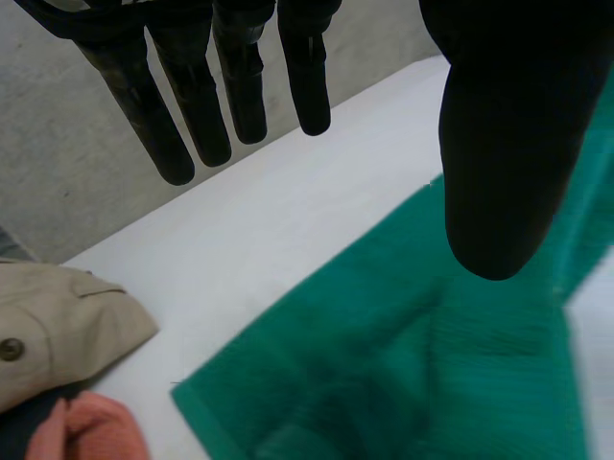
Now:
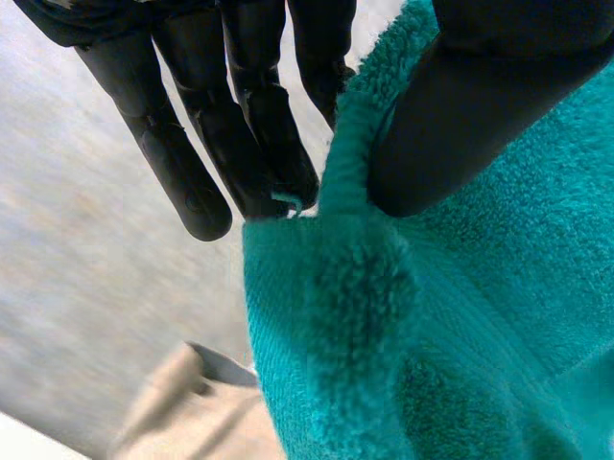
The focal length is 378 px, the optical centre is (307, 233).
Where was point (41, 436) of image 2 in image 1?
out of view
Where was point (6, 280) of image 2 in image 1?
out of view
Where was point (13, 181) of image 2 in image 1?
out of view
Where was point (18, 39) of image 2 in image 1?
out of view
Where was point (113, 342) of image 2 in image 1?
out of view
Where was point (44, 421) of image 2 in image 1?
out of view
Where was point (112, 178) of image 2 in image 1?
out of view
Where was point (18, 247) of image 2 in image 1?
out of view
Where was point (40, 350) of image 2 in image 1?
out of view
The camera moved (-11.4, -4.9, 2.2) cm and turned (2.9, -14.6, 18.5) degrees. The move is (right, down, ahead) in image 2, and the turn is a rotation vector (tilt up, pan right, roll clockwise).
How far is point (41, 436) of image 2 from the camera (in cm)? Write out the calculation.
Same point in image 1: out of view, so can't triangulate
Depth ~ 58.8 cm
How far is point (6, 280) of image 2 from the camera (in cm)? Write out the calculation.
Same point in image 1: out of view, so can't triangulate
Depth ~ 57.3 cm
